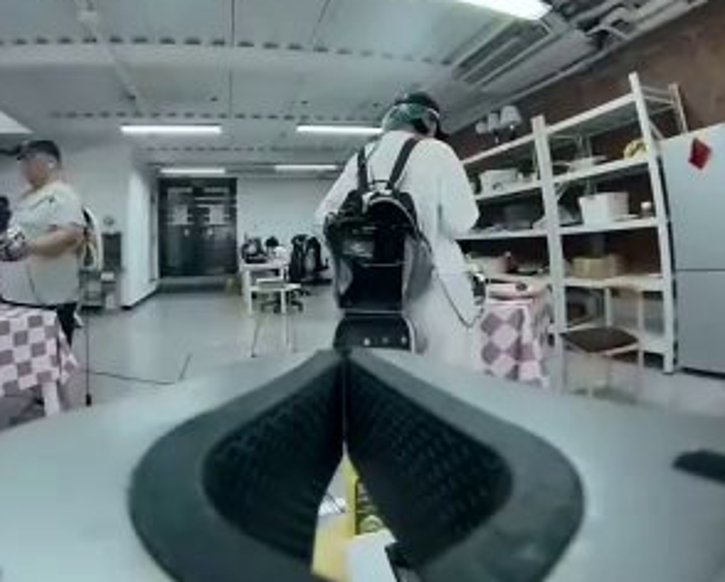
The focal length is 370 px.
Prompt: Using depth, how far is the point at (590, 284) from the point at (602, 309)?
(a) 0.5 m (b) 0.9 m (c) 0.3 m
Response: b

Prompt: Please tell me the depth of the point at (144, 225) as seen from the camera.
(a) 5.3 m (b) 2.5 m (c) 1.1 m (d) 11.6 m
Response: a

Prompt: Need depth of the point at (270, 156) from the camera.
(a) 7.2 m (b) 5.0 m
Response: b

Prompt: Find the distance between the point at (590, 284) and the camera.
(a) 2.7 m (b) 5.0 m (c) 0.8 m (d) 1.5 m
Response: a

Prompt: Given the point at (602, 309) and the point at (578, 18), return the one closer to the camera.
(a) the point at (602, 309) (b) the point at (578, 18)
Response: b

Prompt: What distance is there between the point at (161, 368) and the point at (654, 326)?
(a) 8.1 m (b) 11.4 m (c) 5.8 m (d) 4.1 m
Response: d

